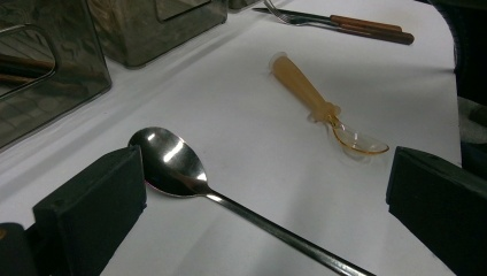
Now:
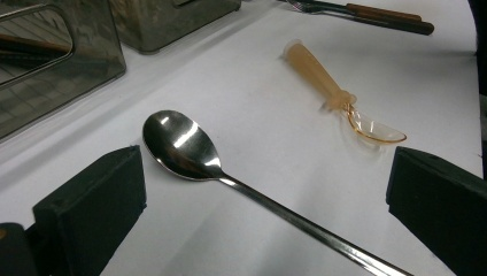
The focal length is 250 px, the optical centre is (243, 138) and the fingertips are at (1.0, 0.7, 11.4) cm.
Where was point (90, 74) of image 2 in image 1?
[74, 90]
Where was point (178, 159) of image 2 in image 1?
[163, 176]
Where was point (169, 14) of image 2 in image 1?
[154, 28]
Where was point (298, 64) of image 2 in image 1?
[284, 76]
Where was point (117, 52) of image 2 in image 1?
[102, 68]
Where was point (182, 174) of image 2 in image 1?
[167, 191]
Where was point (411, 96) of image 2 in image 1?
[393, 106]
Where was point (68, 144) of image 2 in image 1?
[51, 163]
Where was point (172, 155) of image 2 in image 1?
[157, 173]
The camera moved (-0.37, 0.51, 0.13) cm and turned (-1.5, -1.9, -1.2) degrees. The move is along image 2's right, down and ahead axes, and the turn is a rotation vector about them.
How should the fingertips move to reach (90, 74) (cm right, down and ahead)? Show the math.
In image 1: (74, 90)
Lens distortion: small
With the camera's turn undone = (74, 90) rotated by (1.5, 1.9, 1.2) degrees = (86, 81)
Shift in y = 81 - 74 = 7 px, too small to triangulate
Estimated depth ≈ 17.4 cm
Right of the camera ≈ -10.8 cm
Down from the camera ≈ -4.5 cm
Offset = (right, down, depth) - fingertips = (-10.8, -4.5, 17.4) - (1.0, 0.7, 11.4) = (-11.8, -5.2, 6.0) cm
Would closing now pinch that exact spot? no
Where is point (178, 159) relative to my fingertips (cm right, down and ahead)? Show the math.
In image 1: (163, 176)
Lens distortion: small
With the camera's turn undone = (163, 176) rotated by (1.5, 1.9, 1.2) degrees = (172, 167)
Shift in y = 167 - 159 = 8 px, too small to triangulate
Estimated depth ≈ 14.3 cm
Right of the camera = (x - centre x) × depth / focal length = (178 - 243) × 14.3 / 250 = -3.7 cm
Down from the camera = (y - centre y) × depth / focal length = (159 - 138) × 14.3 / 250 = 1.2 cm
Offset = (right, down, depth) - fingertips = (-3.7, 1.2, 14.3) - (1.0, 0.7, 11.4) = (-4.7, 0.5, 2.9) cm
Would closing now pinch that exact spot? no
